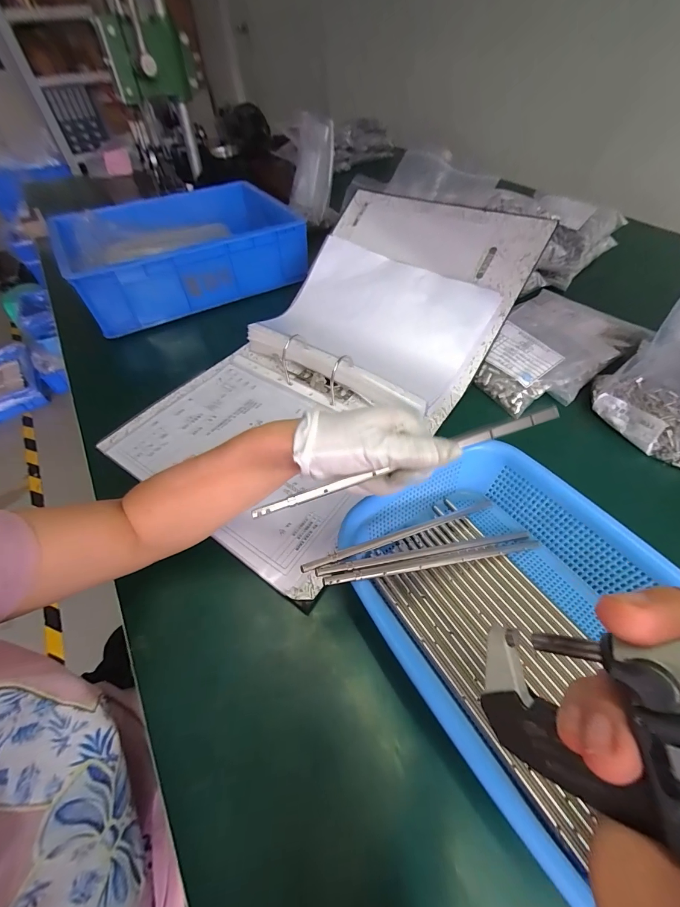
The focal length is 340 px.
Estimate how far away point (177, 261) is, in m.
0.601
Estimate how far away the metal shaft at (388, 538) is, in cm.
30.6
